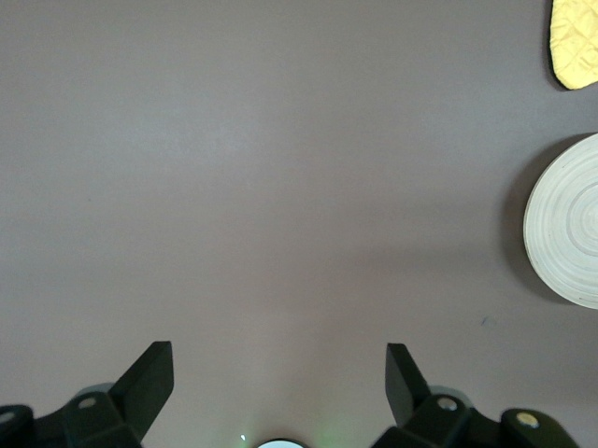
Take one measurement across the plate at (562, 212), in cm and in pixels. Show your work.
Actual span ≈ 23.8 cm
Edges: (561, 154), (561, 295)
Span in pixels = 295 - 154 = 141 px
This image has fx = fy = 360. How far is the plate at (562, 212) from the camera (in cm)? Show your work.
Distance = focal length · actual span / span in pixels = 360 · 23.8 / 141 = 60.8 cm
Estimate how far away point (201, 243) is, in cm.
65.3
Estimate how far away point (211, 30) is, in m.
0.589
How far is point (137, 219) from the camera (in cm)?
65.0
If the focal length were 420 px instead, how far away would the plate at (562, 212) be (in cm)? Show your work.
Distance = focal length · actual span / span in pixels = 420 · 23.8 / 141 = 70.9 cm
